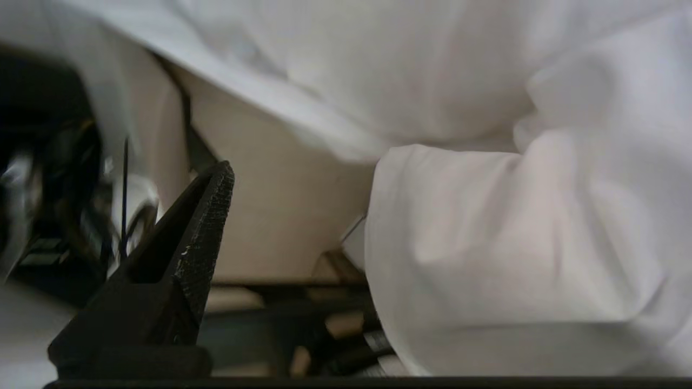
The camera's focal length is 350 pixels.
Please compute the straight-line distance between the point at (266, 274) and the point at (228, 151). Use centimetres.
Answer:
36.4
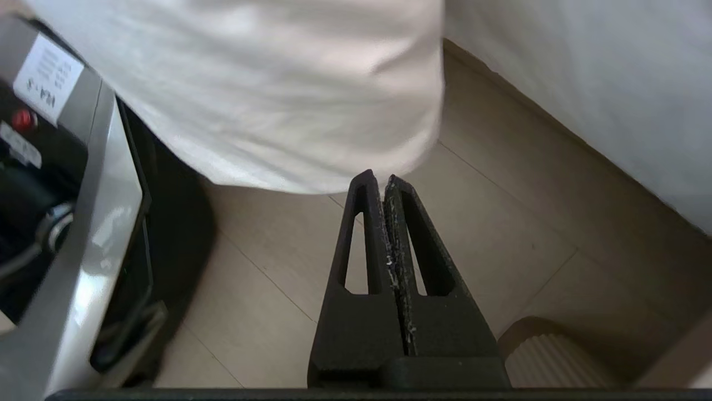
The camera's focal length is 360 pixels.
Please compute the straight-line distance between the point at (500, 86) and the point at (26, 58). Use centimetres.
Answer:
73.2
